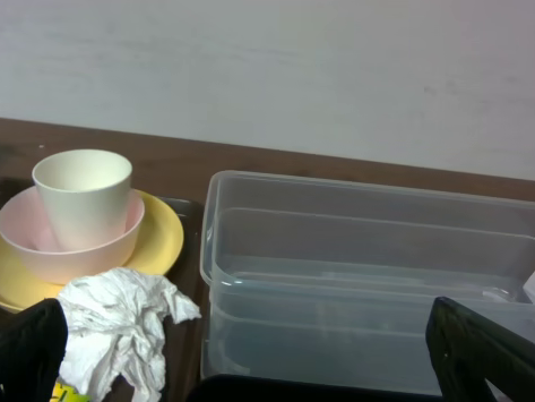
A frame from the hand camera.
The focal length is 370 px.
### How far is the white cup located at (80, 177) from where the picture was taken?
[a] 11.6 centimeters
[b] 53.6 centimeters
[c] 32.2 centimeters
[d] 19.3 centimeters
c

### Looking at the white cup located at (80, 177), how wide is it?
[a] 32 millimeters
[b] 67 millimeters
b

